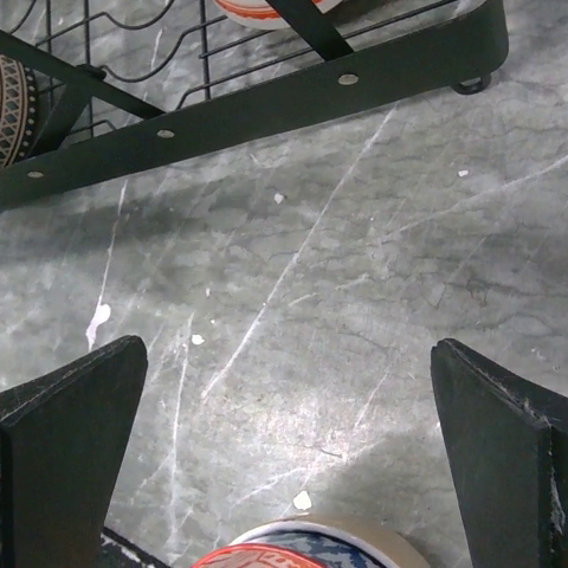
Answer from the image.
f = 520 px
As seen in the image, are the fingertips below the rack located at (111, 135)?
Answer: Yes.
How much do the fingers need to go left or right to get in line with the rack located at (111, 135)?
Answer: 0.090 m to the left.
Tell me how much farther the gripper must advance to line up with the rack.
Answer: 0.131 m.
